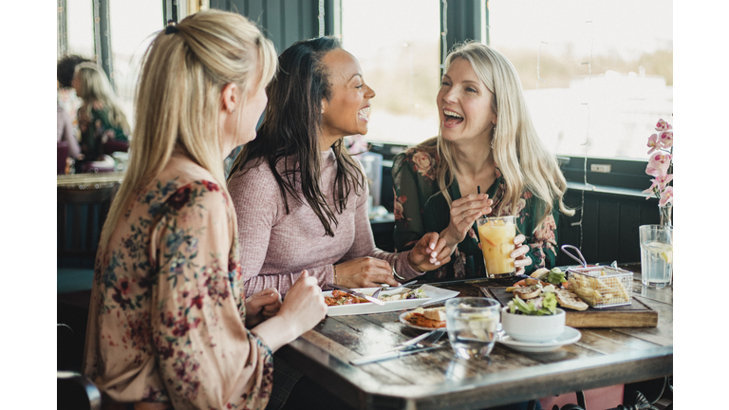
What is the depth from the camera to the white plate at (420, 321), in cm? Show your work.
Edge pixels: (399, 316), (445, 327)
Actual size across the line of sight ≈ 10.6 cm
Size in pixels = √((445 - 399)² + (327 - 316)²) = 47 px
Focal length ≈ 620 px
Depth = focal length · actual size / size in pixels = 620 · 10.6 / 47 = 139.8 cm
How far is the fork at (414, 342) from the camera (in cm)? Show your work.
Edge pixels: (388, 351), (447, 330)
Actual size across the line of sight ≈ 12.8 cm
Size in pixels = √((447 - 388)² + (351 - 330)²) = 63 px
Depth = focal length · actual size / size in pixels = 620 · 12.8 / 63 = 126.0 cm
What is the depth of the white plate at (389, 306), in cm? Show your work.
Edge pixels: (327, 303), (457, 295)
Actual size across the line of sight ≈ 32.7 cm
Size in pixels = √((457 - 327)² + (303 - 295)²) = 130 px
Depth = focal length · actual size / size in pixels = 620 · 32.7 / 130 = 156.0 cm
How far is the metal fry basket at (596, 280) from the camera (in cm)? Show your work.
Edge pixels: (560, 248), (633, 281)
Actual size across the line of sight ≈ 18.4 cm
Size in pixels = √((633 - 560)² + (281 - 248)²) = 80 px
Depth = focal length · actual size / size in pixels = 620 · 18.4 / 80 = 142.6 cm
